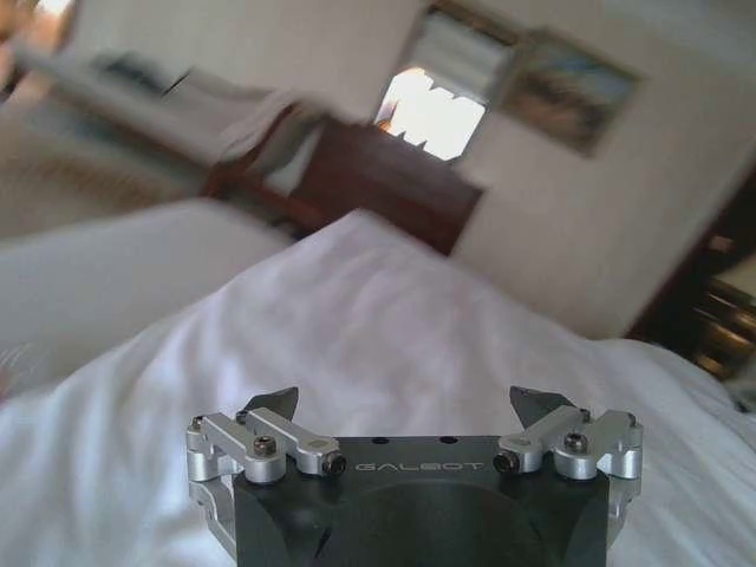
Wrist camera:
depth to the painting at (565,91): 326.9 centimetres
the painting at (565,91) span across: 79.9 centimetres
